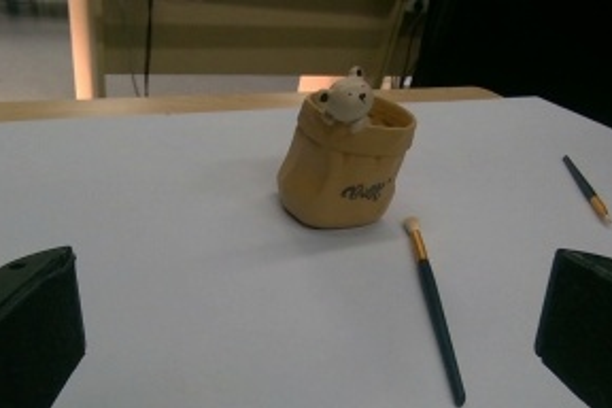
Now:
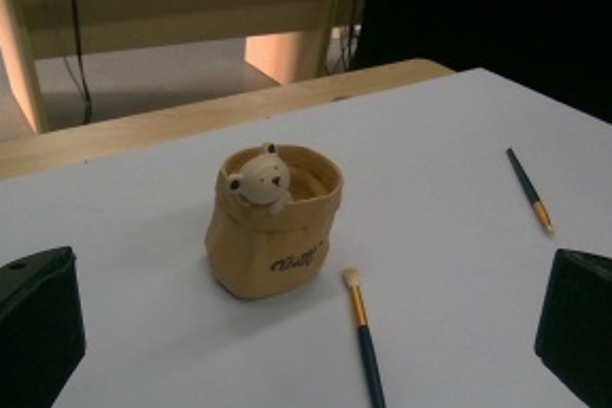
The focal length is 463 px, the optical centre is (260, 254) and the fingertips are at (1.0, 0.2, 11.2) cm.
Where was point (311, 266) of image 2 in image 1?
[377, 204]
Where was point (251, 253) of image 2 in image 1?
[326, 174]
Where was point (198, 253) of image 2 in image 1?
[269, 190]
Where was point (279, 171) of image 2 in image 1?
[365, 89]
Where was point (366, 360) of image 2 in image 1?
[428, 286]
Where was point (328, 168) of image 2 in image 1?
[402, 115]
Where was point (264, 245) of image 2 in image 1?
[339, 166]
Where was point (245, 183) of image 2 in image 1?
[333, 97]
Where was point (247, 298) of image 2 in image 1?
[314, 226]
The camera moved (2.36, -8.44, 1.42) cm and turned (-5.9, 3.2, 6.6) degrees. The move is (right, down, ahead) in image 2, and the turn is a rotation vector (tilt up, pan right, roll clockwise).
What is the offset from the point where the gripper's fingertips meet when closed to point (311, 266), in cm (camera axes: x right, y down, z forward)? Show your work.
Same point in image 1: (377, 204)
Lens distortion: small
Without the rotation = (377, 204) rotated by (5.9, -3.2, -6.6) degrees = (342, 144)
Shift in y = 144 - 266 = -122 px
Pixels from centre = 144 - 254 = -110 px
Depth = (focal length * move down - pixels from centre * move ahead) / shift = (463 * (-8.44) - (-110) * 1.42) / (-122) = (-3907.72 - (-156.2)) / (-122) = -3751.52 / (-122) = 30.8 cm
Right of the camera = (x - centre x) * depth / focal length = (311 - 260) * 30.8 / 463 = 3.4 cm
Down from the camera = (y - centre y) * depth / focal length = (266 - 254) * 30.8 / 463 = 0.8 cm
From the fingertips = (right, down, depth) - fingertips = (3.4, 0.8, 30.8) - (1.0, 0.2, 11.2) = (2.4, 0.6, 19.6) cm
Between the fingers? no
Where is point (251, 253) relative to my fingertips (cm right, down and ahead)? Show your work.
Same point in image 1: (326, 174)
Lens distortion: small
Without the rotation = (326, 174) rotated by (5.9, -3.2, -6.6) degrees = (289, 119)
Shift in y = 119 - 253 = -134 px
Pixels from centre = 119 - 254 = -135 px
Depth = (focal length * move down - pixels from centre * move ahead) / shift = (463 * (-8.44) - (-135) * 1.42) / (-134) = (-3907.72 - (-191.7)) / (-134) = -3716.02 / (-134) = 27.7 cm
Right of the camera = (x - centre x) * depth / focal length = (251 - 260) * 27.7 / 463 = -0.5 cm
Down from the camera = (y - centre y) * depth / focal length = (253 - 254) * 27.7 / 463 = -0.1 cm
From the fingertips = (right, down, depth) - fingertips = (-0.5, -0.1, 27.7) - (1.0, 0.2, 11.2) = (-1.5, -0.3, 16.5) cm
Between the fingers? no
